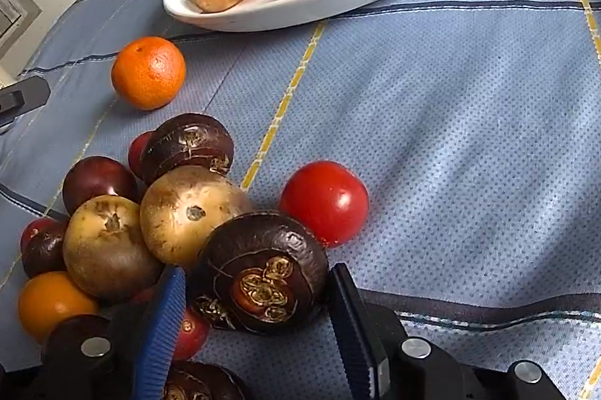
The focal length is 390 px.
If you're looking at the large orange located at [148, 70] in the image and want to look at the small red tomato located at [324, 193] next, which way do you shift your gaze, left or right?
right

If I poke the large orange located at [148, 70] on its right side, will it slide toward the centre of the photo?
no

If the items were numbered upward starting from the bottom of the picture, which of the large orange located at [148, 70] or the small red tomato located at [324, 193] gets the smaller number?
the small red tomato

